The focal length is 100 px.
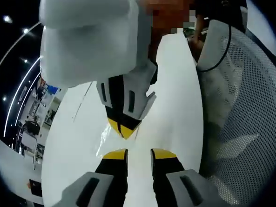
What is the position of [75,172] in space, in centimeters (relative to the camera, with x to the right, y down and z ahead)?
(-26.8, 29.4, 27.8)

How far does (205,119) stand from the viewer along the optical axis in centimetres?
18.2

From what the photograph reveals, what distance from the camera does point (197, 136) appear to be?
0.173 meters

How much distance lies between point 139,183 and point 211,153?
0.563ft

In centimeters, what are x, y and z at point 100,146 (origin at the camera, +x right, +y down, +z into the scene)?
(-12.6, 14.5, 29.0)

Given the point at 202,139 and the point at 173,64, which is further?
the point at 173,64

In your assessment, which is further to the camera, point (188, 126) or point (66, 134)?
point (66, 134)

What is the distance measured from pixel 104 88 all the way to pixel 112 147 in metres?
0.210

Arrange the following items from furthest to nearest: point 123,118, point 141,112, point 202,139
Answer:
point 202,139 → point 123,118 → point 141,112

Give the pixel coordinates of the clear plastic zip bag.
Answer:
[108, 140]

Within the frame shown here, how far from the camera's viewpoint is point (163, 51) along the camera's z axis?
39.6cm

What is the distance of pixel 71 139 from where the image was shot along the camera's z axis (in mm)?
401

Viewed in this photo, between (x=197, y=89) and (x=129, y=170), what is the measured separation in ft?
0.901

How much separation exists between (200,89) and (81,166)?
1.615 ft

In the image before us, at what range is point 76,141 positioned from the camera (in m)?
0.374

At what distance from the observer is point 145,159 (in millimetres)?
204

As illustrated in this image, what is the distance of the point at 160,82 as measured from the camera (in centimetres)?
31.0

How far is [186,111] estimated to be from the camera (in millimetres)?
218
